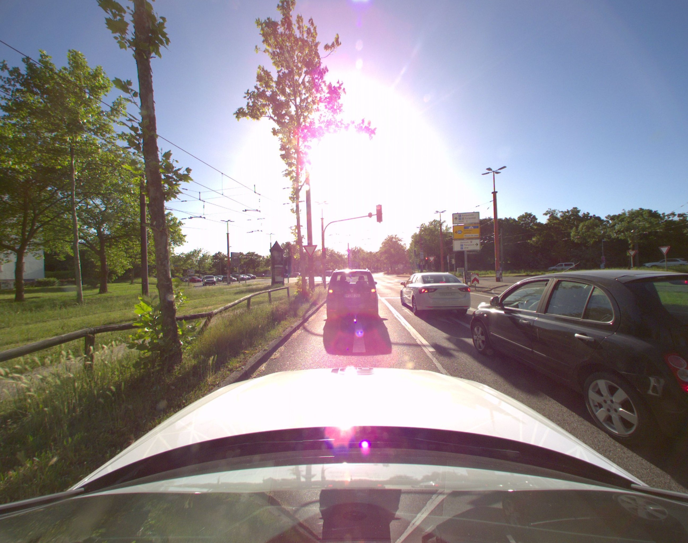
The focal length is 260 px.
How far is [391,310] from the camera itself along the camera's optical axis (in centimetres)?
988

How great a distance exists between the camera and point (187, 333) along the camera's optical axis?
3.83 m

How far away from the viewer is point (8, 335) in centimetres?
663

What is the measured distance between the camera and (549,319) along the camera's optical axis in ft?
10.0

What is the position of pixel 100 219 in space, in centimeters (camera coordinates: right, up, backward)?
(-2360, 475, -2442)

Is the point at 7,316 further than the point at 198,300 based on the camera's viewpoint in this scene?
No

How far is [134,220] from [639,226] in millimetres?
56674

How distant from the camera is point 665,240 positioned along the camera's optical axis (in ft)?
167

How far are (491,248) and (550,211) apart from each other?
55.4 ft

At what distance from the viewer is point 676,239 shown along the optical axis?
167 feet

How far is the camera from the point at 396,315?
29.0ft

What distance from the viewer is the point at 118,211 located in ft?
70.5

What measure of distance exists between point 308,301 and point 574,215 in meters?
72.1

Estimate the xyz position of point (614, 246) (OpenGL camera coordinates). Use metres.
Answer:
(57.36, 4.93, -55.49)

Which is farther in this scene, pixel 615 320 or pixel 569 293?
pixel 569 293

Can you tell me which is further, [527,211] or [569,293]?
[527,211]

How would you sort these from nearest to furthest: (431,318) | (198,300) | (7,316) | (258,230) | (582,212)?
1. (431,318)
2. (7,316)
3. (198,300)
4. (258,230)
5. (582,212)

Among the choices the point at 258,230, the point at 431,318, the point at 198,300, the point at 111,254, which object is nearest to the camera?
the point at 431,318

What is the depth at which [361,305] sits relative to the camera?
8039mm

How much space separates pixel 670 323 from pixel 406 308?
837cm

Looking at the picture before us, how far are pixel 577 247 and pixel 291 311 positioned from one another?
76.0 meters

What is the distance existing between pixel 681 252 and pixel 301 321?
7975 centimetres

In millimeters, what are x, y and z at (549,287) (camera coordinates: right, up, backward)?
(2537, -220, -3254)
